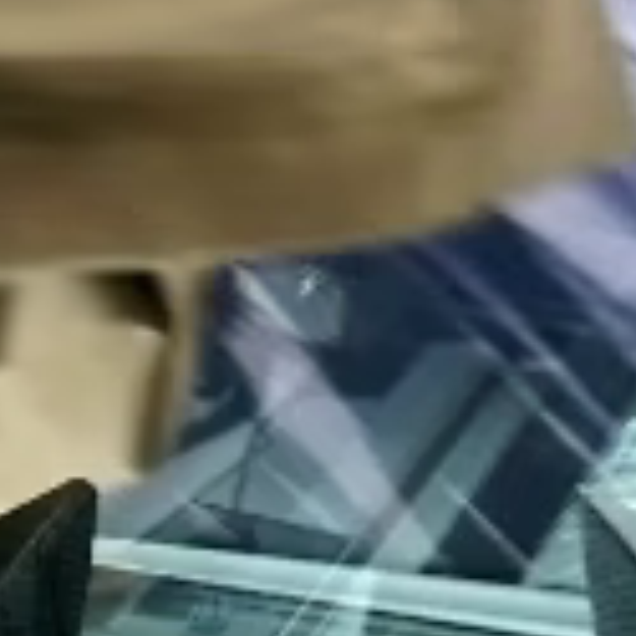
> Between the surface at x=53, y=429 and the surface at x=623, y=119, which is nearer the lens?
The surface at x=623, y=119.
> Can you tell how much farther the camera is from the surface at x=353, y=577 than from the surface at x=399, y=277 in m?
0.070 m.
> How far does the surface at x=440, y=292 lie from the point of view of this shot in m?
0.205 m.
